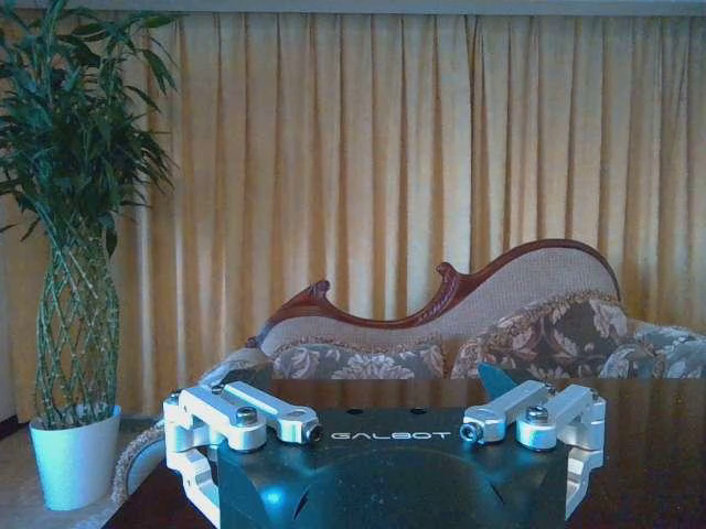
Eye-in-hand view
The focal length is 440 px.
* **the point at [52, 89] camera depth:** 1671 millimeters
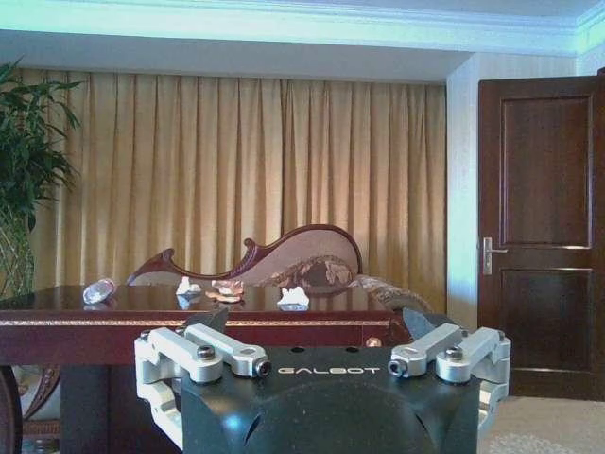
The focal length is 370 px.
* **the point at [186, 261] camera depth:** 3131 millimeters
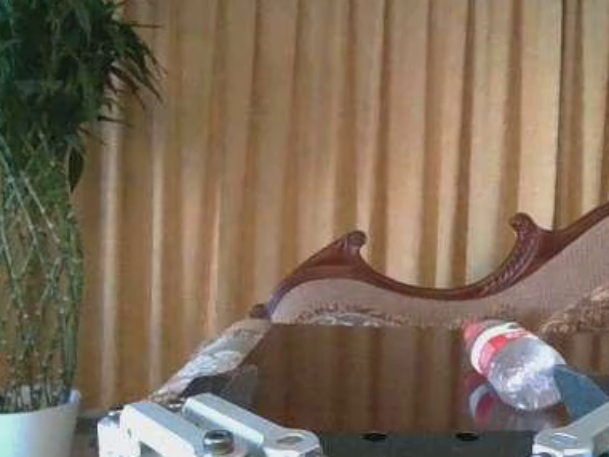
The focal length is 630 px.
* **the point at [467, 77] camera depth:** 2584 millimeters
